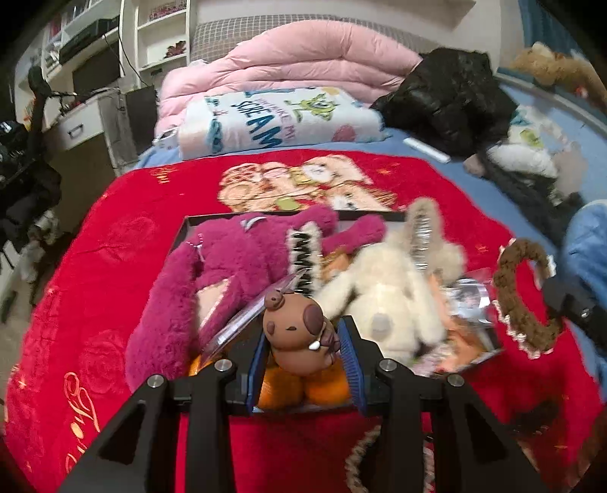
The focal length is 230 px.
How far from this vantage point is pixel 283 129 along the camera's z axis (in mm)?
522

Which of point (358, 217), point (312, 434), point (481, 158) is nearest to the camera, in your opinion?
point (312, 434)

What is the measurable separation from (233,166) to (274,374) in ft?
1.373

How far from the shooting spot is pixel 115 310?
191 millimetres

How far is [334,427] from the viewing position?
0.463 ft

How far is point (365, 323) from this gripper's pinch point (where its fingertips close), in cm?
4.2

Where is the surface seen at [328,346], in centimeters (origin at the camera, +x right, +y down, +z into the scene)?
(1.0, 3.7, 9.6)

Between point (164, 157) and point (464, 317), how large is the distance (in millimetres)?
719

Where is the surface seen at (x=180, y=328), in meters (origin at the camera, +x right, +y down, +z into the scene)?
(-0.080, 0.044, 0.130)

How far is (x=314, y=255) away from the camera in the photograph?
20.3 centimetres

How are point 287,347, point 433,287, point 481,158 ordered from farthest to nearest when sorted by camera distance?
1. point 481,158
2. point 433,287
3. point 287,347

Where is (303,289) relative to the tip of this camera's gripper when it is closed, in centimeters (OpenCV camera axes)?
(-0.1, -1.1, 5.9)

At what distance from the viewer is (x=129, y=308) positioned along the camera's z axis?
0.644ft

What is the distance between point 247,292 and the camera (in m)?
0.169

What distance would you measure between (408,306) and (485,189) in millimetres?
604

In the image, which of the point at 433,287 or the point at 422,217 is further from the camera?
the point at 422,217

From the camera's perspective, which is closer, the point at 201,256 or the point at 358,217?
the point at 201,256

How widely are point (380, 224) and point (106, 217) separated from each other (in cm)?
46.5

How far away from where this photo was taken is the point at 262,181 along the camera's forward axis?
38.8cm

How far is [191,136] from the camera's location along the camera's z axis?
456 mm

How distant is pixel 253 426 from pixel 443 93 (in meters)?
0.917

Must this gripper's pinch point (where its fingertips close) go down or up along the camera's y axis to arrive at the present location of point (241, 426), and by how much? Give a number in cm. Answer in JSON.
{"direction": "down", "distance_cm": 8.9}

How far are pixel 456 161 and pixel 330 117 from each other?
1.480 ft

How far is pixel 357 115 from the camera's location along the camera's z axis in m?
0.571

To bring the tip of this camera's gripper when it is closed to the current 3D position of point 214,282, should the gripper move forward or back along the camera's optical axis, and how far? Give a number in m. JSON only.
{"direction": "forward", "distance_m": 0.028}

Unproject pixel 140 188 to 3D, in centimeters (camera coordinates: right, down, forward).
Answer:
(-33.5, -14.7, 37.1)

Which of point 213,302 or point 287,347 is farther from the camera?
point 213,302
